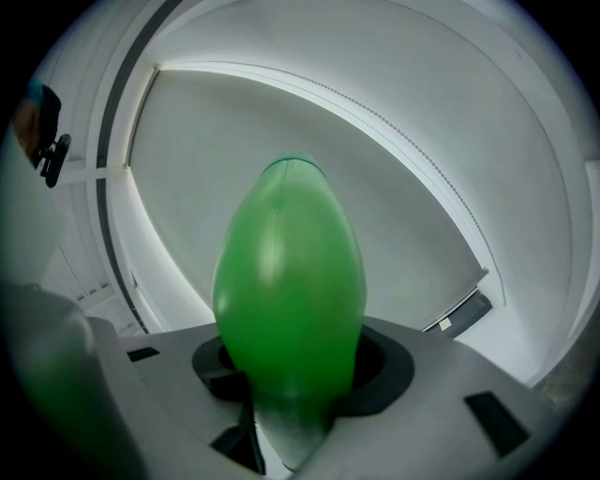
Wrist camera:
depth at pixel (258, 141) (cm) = 27.8
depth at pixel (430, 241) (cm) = 21.8
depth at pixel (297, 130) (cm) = 24.7
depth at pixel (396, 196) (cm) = 22.4
